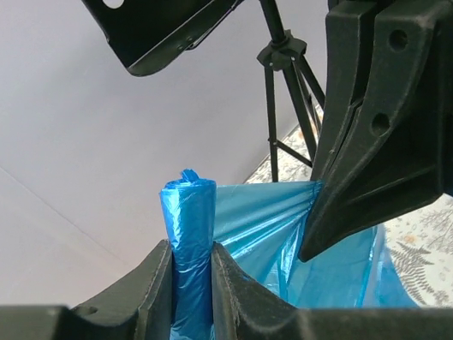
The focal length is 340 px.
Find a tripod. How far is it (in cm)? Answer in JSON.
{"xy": [283, 56], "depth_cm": 45.2}
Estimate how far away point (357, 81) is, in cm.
14.9
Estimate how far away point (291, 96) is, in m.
0.535
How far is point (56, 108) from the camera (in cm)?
51.3
